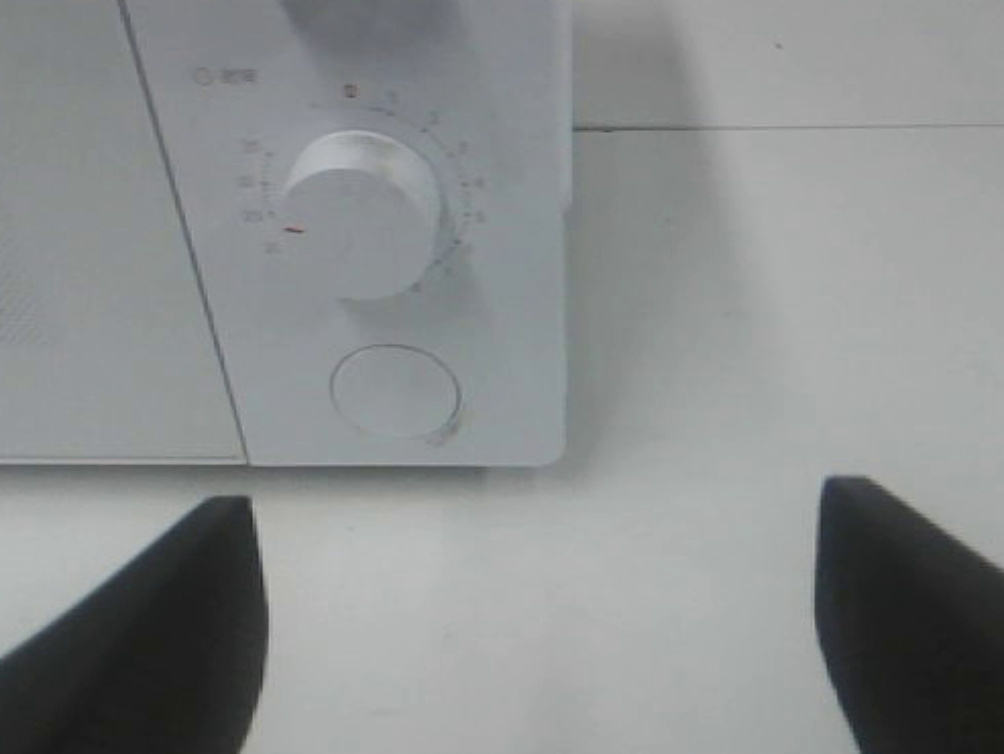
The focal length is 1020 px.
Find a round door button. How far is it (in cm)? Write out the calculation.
Pixel: (394, 390)
Edges: (332, 391), (459, 391)
Size in the image = 459 − 332 = 127 px
True size ≈ 3.5 cm
Depth = focal length × true size ÷ size in the image = 1020 × 3.5 ÷ 127 = 28.1 cm
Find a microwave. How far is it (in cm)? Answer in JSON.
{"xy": [222, 119], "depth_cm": 23.1}
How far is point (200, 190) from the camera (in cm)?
24.3
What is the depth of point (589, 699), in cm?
25.1
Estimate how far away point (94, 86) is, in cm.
22.7
